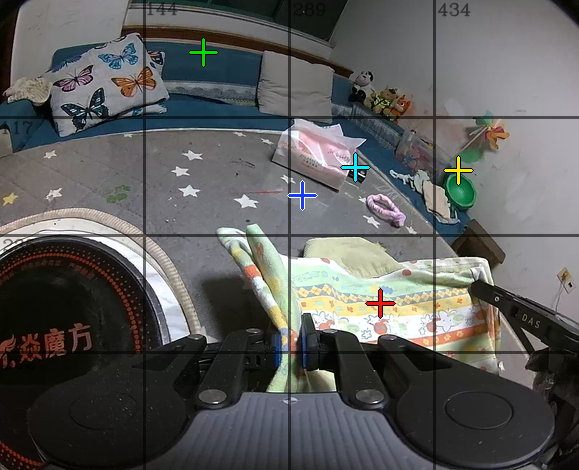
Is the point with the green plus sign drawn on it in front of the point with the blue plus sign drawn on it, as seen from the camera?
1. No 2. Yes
1
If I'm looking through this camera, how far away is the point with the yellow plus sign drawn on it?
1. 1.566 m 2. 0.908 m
1
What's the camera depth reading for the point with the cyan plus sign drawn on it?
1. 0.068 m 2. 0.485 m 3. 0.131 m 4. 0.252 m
2
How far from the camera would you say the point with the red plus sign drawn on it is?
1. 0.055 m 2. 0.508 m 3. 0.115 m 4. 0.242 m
4
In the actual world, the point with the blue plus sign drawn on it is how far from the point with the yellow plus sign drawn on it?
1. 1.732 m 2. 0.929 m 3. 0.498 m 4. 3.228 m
1
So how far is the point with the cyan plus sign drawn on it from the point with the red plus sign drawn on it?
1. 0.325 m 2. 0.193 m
1
